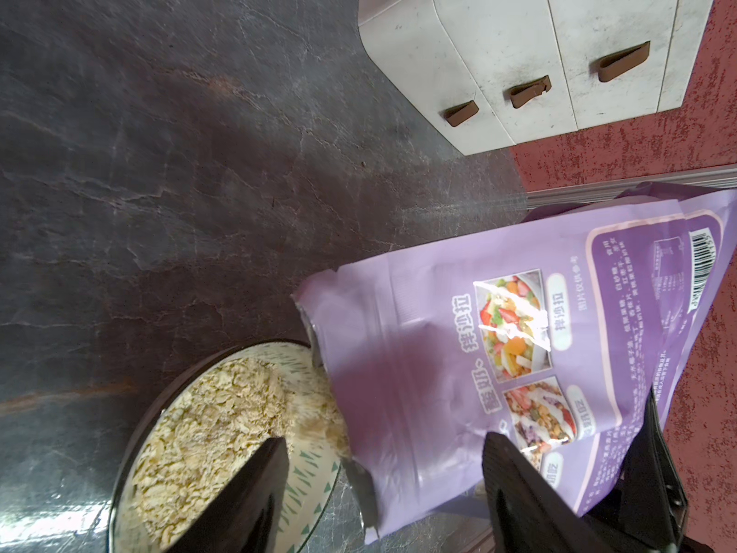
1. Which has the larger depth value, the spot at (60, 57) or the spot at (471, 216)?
The spot at (471, 216)
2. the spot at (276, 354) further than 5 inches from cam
Yes
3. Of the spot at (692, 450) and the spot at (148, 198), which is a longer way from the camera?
The spot at (692, 450)
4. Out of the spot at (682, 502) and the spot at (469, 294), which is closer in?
The spot at (469, 294)
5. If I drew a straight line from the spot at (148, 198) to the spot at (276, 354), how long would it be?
4 inches
